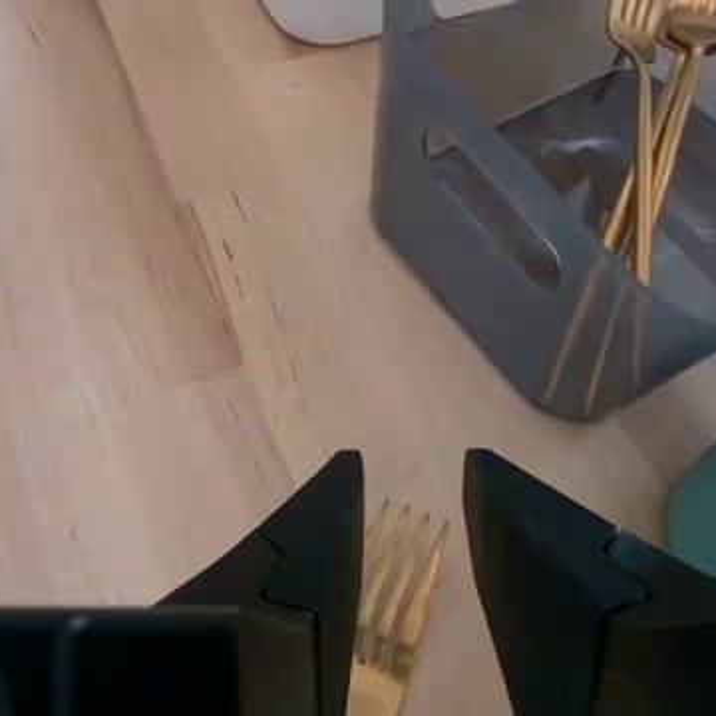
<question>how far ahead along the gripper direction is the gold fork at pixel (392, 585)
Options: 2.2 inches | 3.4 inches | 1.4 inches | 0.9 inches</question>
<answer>2.2 inches</answer>
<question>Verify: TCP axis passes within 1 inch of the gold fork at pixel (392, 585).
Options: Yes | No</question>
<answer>No</answer>
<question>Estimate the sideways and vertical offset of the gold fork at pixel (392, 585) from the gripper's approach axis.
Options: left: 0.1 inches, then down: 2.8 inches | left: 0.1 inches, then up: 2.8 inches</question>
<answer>left: 0.1 inches, then down: 2.8 inches</answer>
